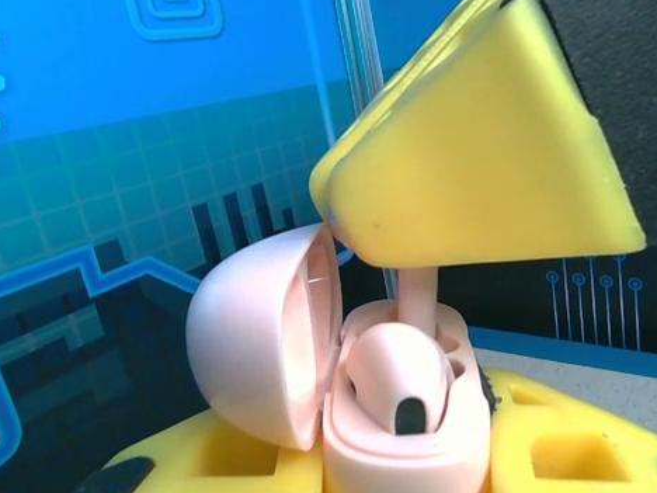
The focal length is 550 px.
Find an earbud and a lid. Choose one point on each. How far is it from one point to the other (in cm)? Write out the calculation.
Earbud: at (397, 367), depth ≈ 7.1 cm
Lid: at (264, 313), depth ≈ 7.0 cm
Gap across the image ≈ 1.9 cm
Depth gap = 7.1 - 7.0 = 0.1 cm
Total distance = √(gap across the image² + depth gap²) = √(1.9² + 0.1²) = 1.9 cm
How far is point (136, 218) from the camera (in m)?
0.56
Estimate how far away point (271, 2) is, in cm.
70.0
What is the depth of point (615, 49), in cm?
6.3
